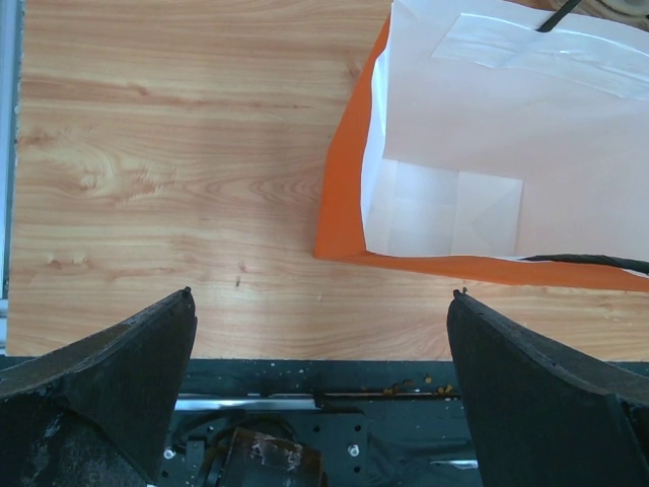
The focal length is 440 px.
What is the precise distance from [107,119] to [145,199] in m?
0.09

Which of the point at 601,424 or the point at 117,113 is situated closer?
the point at 601,424

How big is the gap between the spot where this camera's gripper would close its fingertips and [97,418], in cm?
8.0

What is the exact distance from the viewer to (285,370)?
44.5 centimetres

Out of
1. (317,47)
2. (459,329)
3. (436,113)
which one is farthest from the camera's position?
(317,47)

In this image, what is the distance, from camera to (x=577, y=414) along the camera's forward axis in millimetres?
73

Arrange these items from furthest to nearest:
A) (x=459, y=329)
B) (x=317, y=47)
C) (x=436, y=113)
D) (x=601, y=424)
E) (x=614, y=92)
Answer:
(x=317, y=47) → (x=436, y=113) → (x=614, y=92) → (x=459, y=329) → (x=601, y=424)

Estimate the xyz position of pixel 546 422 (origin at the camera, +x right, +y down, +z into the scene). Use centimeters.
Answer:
(4.3, 3.4, 8.3)

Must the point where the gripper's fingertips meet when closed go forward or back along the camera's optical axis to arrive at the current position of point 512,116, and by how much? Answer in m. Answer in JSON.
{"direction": "forward", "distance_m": 0.141}

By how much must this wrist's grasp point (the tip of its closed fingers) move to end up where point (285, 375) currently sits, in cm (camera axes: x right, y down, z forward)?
(-3.9, 11.6, 29.6)

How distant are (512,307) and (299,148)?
27.2cm

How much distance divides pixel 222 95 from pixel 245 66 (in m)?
0.04

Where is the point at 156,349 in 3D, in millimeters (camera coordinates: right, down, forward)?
(-43, 27, 111)

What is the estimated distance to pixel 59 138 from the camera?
41.7 cm

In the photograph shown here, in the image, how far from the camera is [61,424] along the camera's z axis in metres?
0.07

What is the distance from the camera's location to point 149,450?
10.8 centimetres

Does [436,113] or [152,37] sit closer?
[436,113]

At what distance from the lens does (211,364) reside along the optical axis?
432mm

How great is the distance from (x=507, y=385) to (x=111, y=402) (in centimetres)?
8.7

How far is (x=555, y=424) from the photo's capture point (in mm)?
80

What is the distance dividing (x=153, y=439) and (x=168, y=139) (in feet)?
1.20

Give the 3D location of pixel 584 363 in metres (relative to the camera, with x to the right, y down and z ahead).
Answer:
(0.053, 0.024, 0.088)

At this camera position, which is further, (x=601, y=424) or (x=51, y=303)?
(x=51, y=303)

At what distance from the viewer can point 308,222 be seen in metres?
0.44

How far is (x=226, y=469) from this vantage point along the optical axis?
28.9cm

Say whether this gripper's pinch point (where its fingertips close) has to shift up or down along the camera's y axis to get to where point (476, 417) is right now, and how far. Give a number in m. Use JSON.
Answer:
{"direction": "down", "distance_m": 0.029}

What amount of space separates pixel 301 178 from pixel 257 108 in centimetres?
8.2
